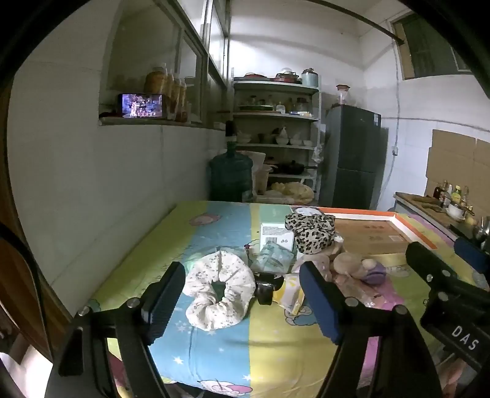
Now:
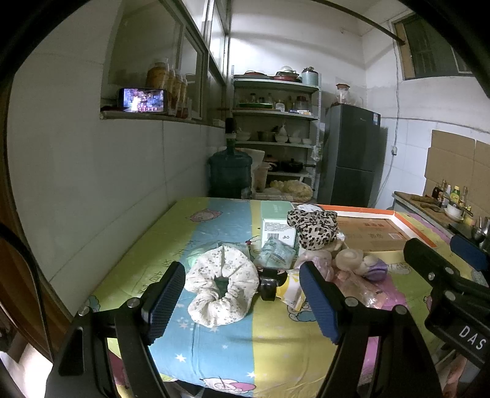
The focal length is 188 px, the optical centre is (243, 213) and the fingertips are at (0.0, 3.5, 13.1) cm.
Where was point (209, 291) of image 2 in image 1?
[206, 296]
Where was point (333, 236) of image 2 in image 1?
[331, 240]
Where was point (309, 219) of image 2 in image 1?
[306, 223]
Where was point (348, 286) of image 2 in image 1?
[345, 290]
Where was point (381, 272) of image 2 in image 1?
[379, 275]
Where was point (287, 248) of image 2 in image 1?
[285, 252]
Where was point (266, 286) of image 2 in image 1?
[263, 290]
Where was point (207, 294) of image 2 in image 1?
[204, 298]
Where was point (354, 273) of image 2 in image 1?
[352, 276]
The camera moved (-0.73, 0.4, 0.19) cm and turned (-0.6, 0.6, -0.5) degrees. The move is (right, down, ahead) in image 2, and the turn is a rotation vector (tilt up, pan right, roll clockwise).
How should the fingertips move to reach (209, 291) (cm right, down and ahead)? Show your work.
Same point in image 1: (206, 296)
Lens distortion: small
With the camera's turn undone = (206, 296) rotated by (0.6, -0.6, 0.5) degrees = (203, 293)
Disparity in x = 203 − 209 = -6 px, too small to triangulate
Estimated depth ≈ 21.8 cm
Right of the camera ≈ -4.3 cm
Down from the camera ≈ 9.8 cm
Offset = (right, down, depth) − fingertips = (-4.3, 9.8, 21.8) − (0.0, 3.5, 13.1) = (-4.3, 6.3, 8.7) cm
Would the fingertips close on that exact spot? no
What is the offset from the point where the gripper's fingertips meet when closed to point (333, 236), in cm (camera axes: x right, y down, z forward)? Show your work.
Same point in image 1: (331, 240)
Lens distortion: small
With the camera's turn undone = (331, 240) rotated by (0.6, -0.6, 0.5) degrees = (328, 239)
Disparity in x = 328 − 333 = -5 px, too small to triangulate
Estimated depth ≈ 25.8 cm
Right of the camera ≈ 13.5 cm
Down from the camera ≈ 3.4 cm
Offset = (right, down, depth) − fingertips = (13.5, 3.4, 25.8) − (0.0, 3.5, 13.1) = (13.5, -0.1, 12.7) cm
Would the fingertips close on that exact spot? no
